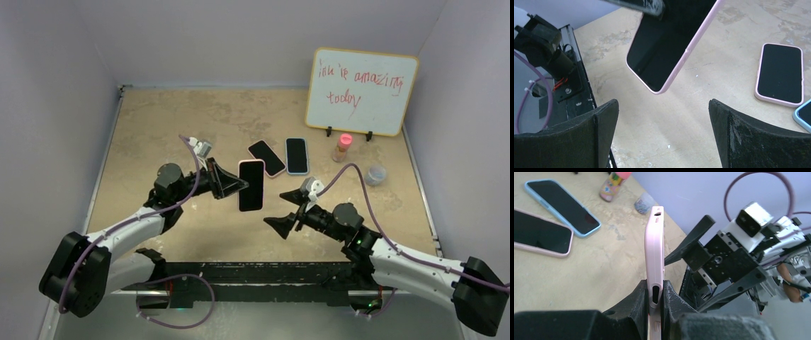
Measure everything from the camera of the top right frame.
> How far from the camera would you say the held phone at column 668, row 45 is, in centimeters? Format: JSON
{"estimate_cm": 16.2}
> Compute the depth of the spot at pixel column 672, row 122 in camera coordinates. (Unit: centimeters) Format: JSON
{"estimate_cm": 29.2}
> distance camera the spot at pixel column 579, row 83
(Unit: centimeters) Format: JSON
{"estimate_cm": 39.1}
